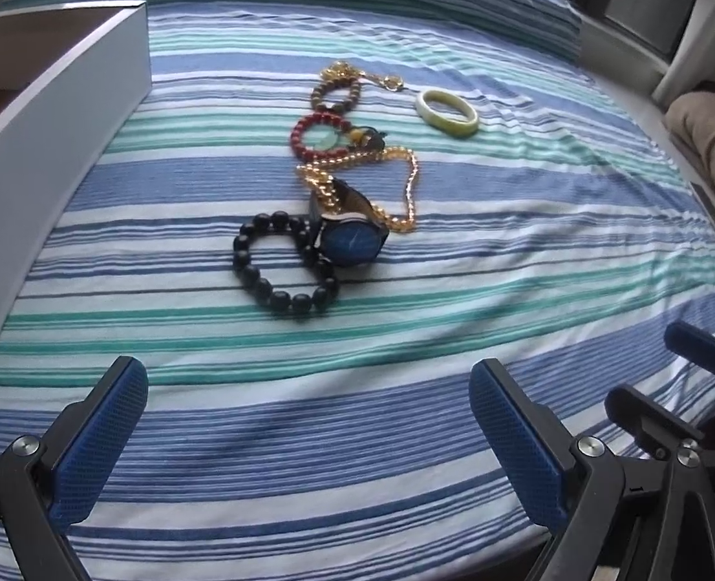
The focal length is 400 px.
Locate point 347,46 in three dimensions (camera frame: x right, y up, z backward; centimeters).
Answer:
(-0.5, 32.4, -46.3)

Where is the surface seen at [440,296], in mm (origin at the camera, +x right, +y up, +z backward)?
(58, -5, -275)

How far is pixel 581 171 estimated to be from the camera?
1.424 feet

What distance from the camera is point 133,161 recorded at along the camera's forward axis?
27.3cm

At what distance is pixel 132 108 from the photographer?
11.85 inches

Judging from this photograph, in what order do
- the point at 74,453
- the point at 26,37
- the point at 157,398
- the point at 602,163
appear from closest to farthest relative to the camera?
the point at 74,453 < the point at 157,398 < the point at 26,37 < the point at 602,163

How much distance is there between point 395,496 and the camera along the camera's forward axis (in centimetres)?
19.7

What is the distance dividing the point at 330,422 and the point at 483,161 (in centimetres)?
30.0

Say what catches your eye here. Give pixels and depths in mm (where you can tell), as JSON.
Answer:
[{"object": "watch", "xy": [352, 242], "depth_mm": 254}, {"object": "black bead bracelet", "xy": [287, 267]}, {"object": "green bangle", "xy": [447, 114]}]

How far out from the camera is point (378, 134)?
33.4cm

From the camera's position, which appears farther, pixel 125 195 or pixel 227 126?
pixel 227 126

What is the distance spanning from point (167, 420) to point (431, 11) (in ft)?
2.476

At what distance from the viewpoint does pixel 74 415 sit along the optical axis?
0.238 ft

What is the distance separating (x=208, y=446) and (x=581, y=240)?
368mm

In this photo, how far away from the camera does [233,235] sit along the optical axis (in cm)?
26.0

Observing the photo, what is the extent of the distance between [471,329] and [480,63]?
1.593ft

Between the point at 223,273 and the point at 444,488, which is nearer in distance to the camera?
the point at 444,488

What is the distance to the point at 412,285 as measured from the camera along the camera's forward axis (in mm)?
274
